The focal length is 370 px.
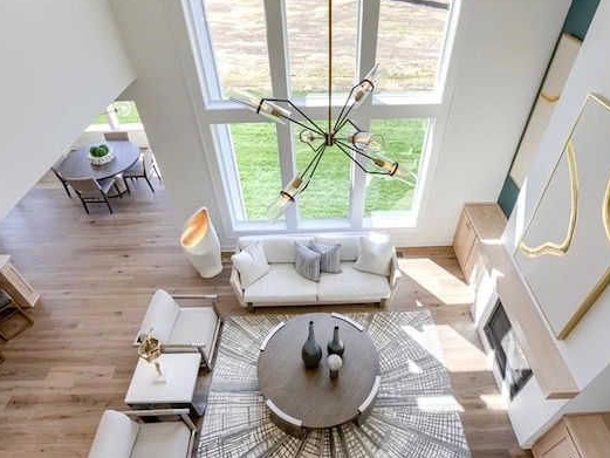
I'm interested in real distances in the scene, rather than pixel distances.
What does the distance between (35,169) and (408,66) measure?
3720 mm

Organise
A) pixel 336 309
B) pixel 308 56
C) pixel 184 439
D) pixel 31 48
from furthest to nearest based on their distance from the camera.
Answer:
pixel 336 309 > pixel 308 56 > pixel 184 439 > pixel 31 48

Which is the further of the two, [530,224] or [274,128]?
[274,128]

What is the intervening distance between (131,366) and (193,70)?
3459 mm

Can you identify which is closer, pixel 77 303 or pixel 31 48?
pixel 31 48

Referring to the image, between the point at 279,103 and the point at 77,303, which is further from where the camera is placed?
the point at 77,303

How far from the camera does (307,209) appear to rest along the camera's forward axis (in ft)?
18.2

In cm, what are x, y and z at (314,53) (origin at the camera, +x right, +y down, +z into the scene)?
(11, -194, 412)

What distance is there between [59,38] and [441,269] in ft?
16.4

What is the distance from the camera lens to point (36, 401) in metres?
4.26

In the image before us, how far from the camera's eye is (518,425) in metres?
3.58

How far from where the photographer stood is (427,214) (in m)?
5.30

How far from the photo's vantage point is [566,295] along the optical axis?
2776mm

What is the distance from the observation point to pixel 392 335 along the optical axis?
456 cm

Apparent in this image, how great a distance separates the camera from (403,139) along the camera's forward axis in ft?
15.5

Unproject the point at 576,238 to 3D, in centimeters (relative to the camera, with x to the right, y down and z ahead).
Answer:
(202, 7, 265)

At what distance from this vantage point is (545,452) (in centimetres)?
327

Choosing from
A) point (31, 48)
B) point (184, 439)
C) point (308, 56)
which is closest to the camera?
point (31, 48)

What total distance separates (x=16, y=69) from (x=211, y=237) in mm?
2758

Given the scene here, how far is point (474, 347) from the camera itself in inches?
172

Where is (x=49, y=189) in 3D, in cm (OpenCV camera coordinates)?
(-474, -74, 719)

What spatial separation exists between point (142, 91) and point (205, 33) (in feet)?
3.10

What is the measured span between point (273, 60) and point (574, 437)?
4398mm
